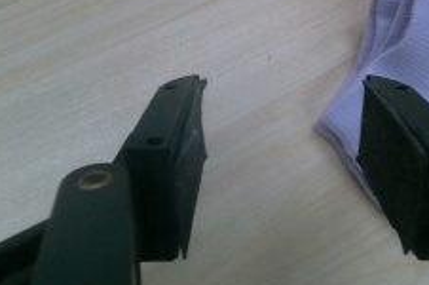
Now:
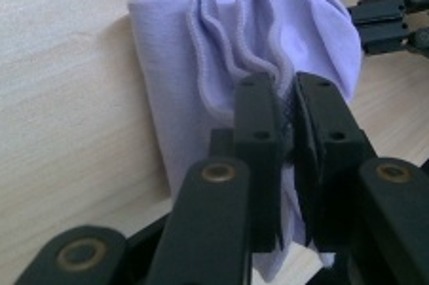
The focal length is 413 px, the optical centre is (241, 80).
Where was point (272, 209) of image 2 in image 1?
on the gripper
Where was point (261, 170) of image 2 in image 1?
on the gripper
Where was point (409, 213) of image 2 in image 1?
on the gripper
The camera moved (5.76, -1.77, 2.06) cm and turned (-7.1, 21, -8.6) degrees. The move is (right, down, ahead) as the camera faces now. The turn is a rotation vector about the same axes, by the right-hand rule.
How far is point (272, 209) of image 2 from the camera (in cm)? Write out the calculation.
In image 1: it moves with the camera, so can't triangulate
Depth ≈ 7.8 cm
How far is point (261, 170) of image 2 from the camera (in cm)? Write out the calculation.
In image 1: it moves with the camera, so can't triangulate
Depth ≈ 7.8 cm
